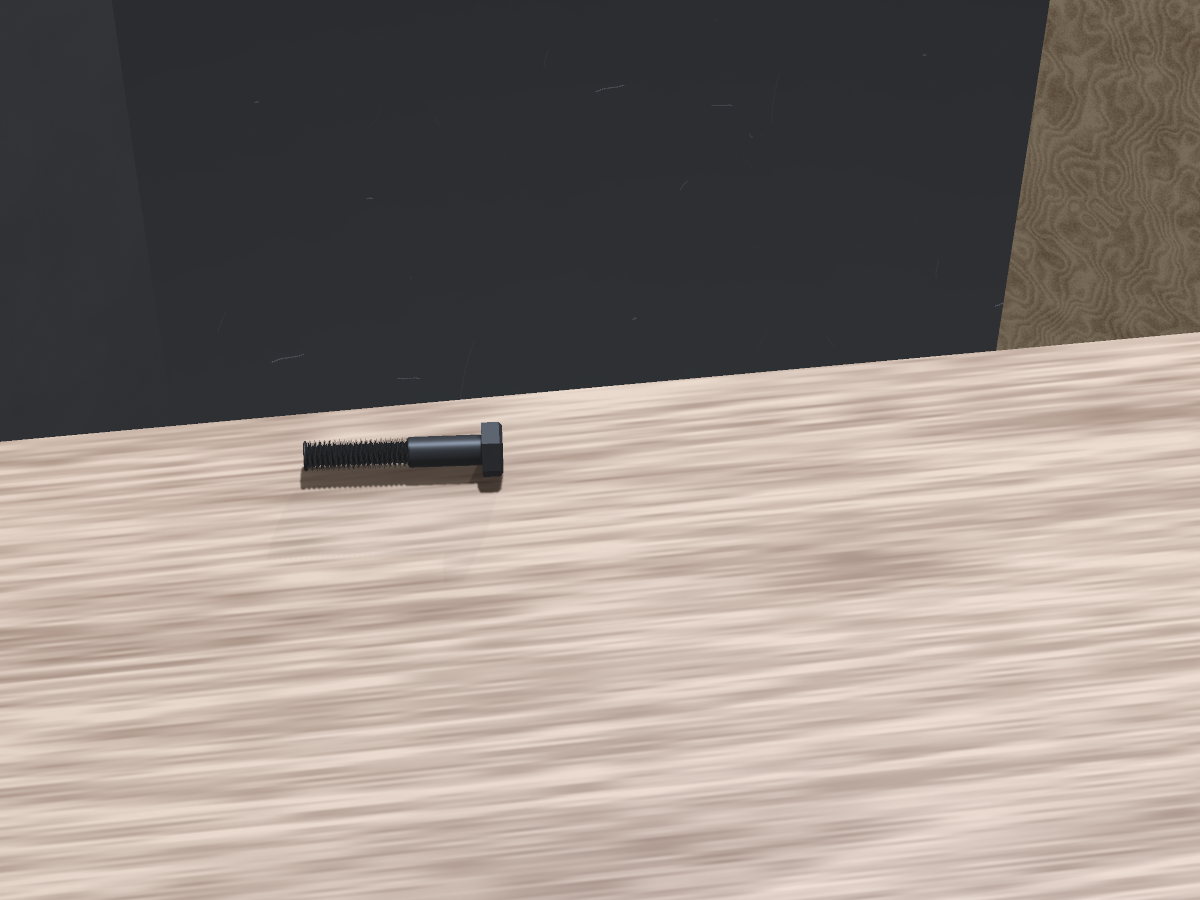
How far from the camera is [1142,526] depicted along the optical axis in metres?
0.473

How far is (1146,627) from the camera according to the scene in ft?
1.507

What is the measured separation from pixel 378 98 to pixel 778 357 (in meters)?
0.434

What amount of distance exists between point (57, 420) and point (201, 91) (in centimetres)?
130.2

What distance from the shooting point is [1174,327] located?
1160 millimetres

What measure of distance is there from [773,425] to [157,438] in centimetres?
9.8

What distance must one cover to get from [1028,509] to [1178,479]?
0.082 ft

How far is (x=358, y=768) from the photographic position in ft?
1.446

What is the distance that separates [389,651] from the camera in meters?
0.455

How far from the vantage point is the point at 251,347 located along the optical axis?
2.332 m

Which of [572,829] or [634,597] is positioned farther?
[634,597]

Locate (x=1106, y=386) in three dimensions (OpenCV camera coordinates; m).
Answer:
(0.082, -0.010, 0.492)

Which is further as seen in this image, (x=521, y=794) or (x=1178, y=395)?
(x=1178, y=395)

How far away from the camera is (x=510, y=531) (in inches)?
18.54

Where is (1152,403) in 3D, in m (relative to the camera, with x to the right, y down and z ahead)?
(0.089, -0.007, 0.490)

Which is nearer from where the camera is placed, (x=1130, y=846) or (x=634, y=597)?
(x=1130, y=846)

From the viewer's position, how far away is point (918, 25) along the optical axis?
258.9 cm

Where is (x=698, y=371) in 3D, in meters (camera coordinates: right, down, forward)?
(0.075, -0.060, 2.319)

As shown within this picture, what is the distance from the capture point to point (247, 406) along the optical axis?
229.2 centimetres

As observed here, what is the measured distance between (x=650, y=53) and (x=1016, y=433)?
6.902 feet
